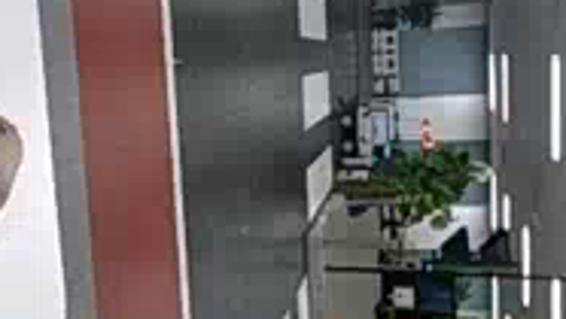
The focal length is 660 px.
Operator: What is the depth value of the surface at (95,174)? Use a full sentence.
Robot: Judging by eye, the surface at (95,174) is 2.38 metres from the camera.
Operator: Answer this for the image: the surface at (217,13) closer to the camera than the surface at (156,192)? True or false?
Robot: false
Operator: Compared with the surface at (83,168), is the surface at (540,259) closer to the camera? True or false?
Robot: false
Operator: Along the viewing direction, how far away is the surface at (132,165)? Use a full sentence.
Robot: The depth of the surface at (132,165) is 2.68 metres.
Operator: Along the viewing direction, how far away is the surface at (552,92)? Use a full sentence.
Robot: The z-distance from the camera to the surface at (552,92) is 8.53 metres.
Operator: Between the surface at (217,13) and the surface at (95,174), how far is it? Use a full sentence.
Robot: The vector from the surface at (95,174) to the surface at (217,13) has a length of 1.83 metres.
